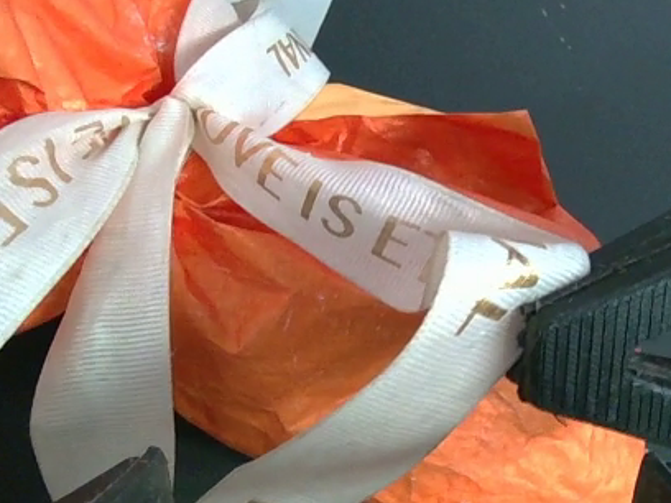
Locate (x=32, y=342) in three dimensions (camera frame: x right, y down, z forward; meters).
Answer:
(-0.073, 0.022, 0.163)

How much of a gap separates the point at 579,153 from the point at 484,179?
6.93 inches

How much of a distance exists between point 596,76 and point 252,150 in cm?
34.8

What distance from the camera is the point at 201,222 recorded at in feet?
0.46

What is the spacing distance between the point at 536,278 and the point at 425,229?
0.068ft

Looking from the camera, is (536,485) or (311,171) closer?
(311,171)

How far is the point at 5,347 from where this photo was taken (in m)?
0.16

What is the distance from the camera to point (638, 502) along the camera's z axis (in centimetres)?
8.8

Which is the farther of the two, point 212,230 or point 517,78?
point 517,78

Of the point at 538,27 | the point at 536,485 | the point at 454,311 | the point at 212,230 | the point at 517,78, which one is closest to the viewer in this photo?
the point at 454,311

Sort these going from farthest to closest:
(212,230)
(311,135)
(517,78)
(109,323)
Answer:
(517,78) > (311,135) > (212,230) > (109,323)

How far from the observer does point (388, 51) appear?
0.30 meters

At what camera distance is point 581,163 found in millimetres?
348

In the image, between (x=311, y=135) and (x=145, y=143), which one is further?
(x=311, y=135)

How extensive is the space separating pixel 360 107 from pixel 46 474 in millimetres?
119

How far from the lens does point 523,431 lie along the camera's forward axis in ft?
0.52

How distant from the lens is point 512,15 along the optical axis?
37.8 cm

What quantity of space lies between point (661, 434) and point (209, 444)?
0.12 metres

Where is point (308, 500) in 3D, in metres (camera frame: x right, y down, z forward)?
(-0.004, 0.040, 0.103)

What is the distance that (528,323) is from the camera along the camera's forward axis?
9.3 centimetres

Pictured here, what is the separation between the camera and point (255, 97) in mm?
155

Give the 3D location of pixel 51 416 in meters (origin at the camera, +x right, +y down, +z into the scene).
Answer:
(-0.050, 0.030, 0.119)

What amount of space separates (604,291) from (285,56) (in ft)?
0.37
